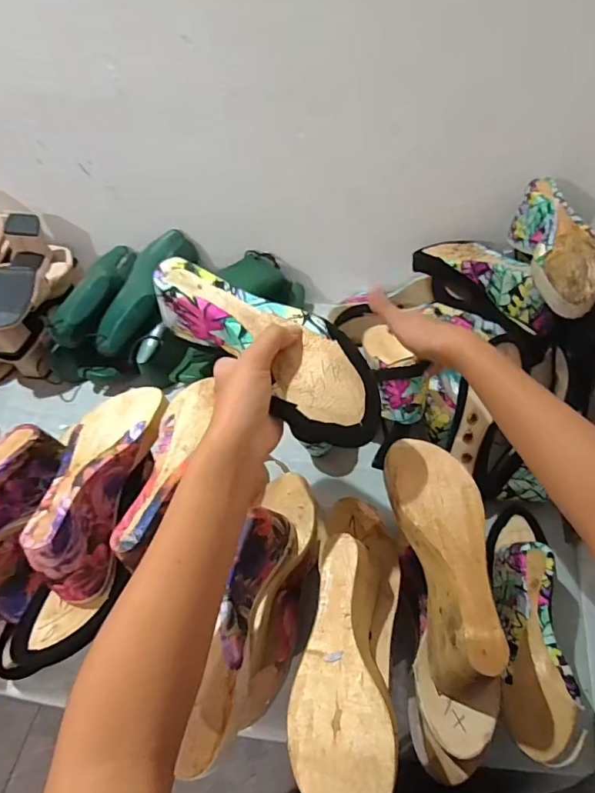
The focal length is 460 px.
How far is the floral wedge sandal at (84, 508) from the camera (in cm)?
47.7
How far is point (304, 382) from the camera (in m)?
0.353
